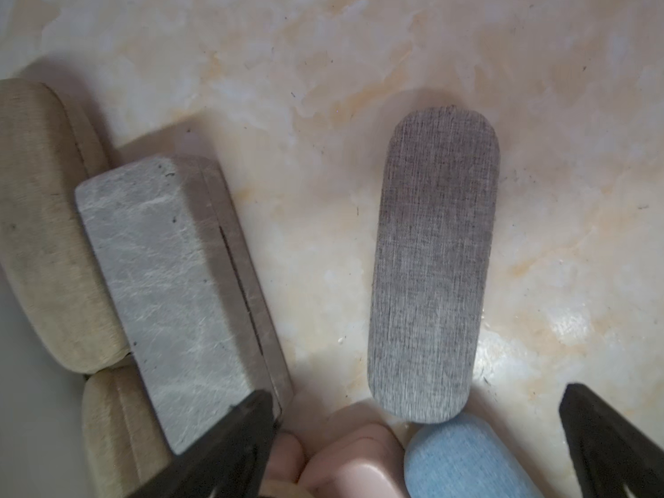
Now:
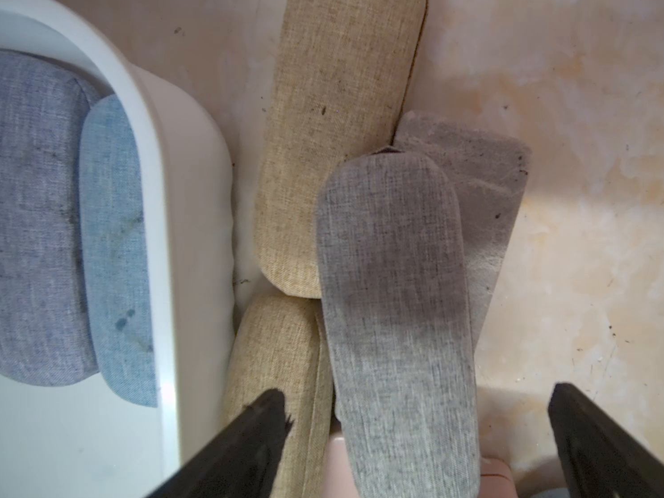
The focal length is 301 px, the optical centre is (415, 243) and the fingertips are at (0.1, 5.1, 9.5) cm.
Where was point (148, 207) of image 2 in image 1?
out of view
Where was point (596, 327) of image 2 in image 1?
[370, 255]
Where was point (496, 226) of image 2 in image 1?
[178, 228]
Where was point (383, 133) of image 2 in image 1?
[62, 215]
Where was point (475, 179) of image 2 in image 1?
[142, 203]
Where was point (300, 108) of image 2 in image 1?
[2, 235]
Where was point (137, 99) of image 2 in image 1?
out of view
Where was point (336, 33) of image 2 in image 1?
out of view
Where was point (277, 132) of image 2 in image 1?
out of view
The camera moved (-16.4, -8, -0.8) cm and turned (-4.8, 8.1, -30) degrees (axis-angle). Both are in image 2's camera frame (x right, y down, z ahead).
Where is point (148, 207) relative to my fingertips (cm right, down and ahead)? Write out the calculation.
Same point in image 1: out of view, so can't triangulate
Estimated depth ≈ 11.0 cm
Right of the camera = (x − centre x) × depth / focal length = (148 − 415) × 11.0 / 301 = -9.8 cm
Down from the camera = (y − centre y) × depth / focal length = (207 − 243) × 11.0 / 301 = -1.3 cm
From the fingertips = (right, down, depth) − fingertips = (-9.8, -1.3, 11.0) − (0.1, 5.1, 9.5) = (-9.9, -6.4, 1.5) cm
Between the fingers? no
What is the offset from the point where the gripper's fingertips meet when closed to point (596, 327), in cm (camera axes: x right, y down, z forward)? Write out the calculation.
Same point in image 1: (370, 255)
Lens distortion: small
Corrected for the turn = (370, 255) rotated by (4.8, -8.1, 30) degrees = (334, 195)
Shift in x = 334 − 596 = -262 px
Pixels from centre = 334 − 415 = -81 px
Depth = (focal length × move right − pixels from centre × move ahead) / shift = (301 × (-16.4) − (-81) × (-0.8)) / (-262) = (-4936.4 − 64.8) / (-262) = -5001.2 / (-262) = 19.1 cm
Right of the camera ≈ 11.5 cm
Down from the camera ≈ 5.0 cm
From the fingertips = (right, down, depth) − fingertips = (11.5, 5.0, 19.1) − (0.1, 5.1, 9.5) = (11.4, -0.1, 9.6) cm
Between the fingers? no
